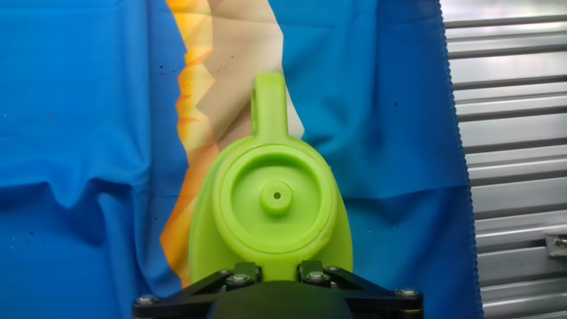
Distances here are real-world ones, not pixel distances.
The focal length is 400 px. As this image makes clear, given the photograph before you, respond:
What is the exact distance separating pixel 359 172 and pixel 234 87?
0.574 ft

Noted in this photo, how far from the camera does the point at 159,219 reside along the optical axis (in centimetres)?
44.2

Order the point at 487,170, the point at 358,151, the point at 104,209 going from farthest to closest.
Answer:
the point at 487,170 > the point at 358,151 > the point at 104,209

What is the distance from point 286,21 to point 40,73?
0.946 feet

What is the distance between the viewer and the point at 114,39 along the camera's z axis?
18.19 inches

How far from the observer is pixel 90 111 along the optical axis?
452 mm

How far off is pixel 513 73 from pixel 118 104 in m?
0.477

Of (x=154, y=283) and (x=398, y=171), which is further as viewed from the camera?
(x=398, y=171)

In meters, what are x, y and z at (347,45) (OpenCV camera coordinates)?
(0.073, -0.131, 0.475)

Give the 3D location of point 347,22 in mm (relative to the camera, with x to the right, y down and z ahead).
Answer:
(74, -159, 479)

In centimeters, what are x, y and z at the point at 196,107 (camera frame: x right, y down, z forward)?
(-10.4, -5.6, 46.2)

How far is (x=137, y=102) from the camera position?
17.27 inches

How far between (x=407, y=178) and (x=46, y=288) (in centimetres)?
41.5

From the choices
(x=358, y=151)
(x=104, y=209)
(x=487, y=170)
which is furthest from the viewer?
(x=487, y=170)

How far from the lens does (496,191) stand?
48.4cm

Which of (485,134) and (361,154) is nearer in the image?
(361,154)

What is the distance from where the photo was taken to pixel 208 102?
0.464 meters

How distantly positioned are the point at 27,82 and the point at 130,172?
0.172 meters

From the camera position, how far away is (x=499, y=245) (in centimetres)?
47.7

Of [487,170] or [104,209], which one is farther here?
[487,170]

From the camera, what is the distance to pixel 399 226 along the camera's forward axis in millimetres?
463

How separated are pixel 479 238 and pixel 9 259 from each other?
528 mm

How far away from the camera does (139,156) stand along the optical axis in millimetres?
417
